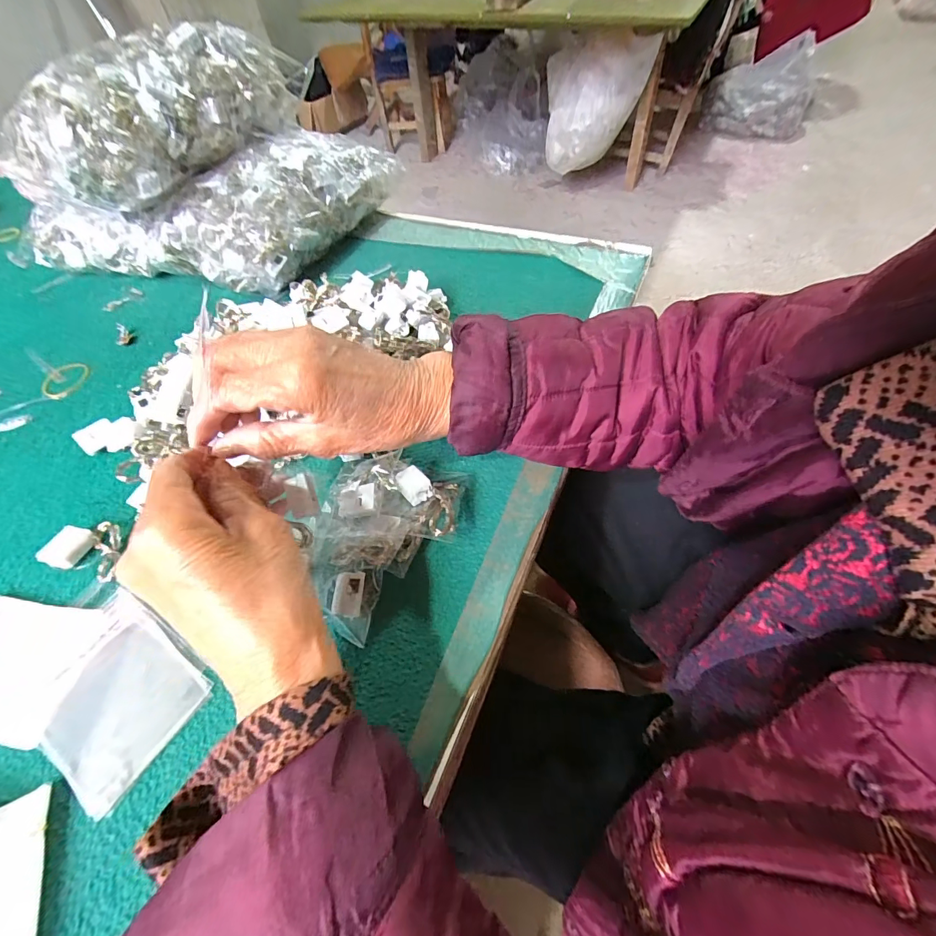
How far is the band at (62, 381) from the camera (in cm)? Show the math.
Edge pixels: (41, 387), (90, 373)
True span ≈ 5.0 cm
Span in the image = √((90 - 41)² + (387 - 373)²) = 51 px
Focal length ≈ 430 px
Depth = focal length × true span / span in the image = 430 × 5.0 / 51 = 42.2 cm
